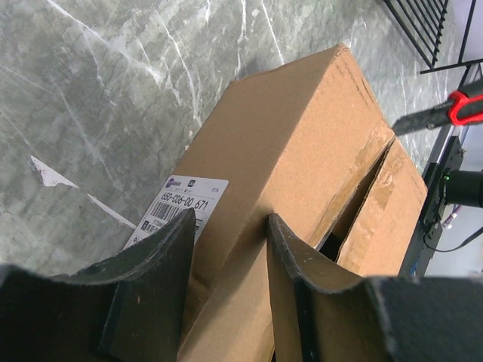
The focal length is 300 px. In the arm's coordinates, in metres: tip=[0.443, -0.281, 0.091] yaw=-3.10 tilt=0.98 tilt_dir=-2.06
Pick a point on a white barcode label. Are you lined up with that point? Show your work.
White barcode label: at (183, 192)
Going straight down, the gripper lands at: (228, 217)
Gap right in the image ≈ -0.001 m
Gap up in the image ≈ 0.008 m
Image right, in the arm's axes = (cos(yaw), sin(yaw)) = (cos(-3.10), sin(-3.10)) = (-0.999, -0.042)
Image up, in the arm's axes = (-sin(yaw), cos(yaw)) = (0.042, -0.999)
Move = gap right * image right + gap up * image up = -0.001 * (-0.999, -0.042) + 0.008 * (0.042, -0.999) = (0.001, -0.008) m
Goal = tip + move = (0.443, -0.281) + (0.001, -0.008) = (0.444, -0.289) m
Distance to move = sqrt(0.001^2 + (-0.008)^2) = 0.008 m
Lined up (within 0.02 m)? 0.008 < 0.02, so yes
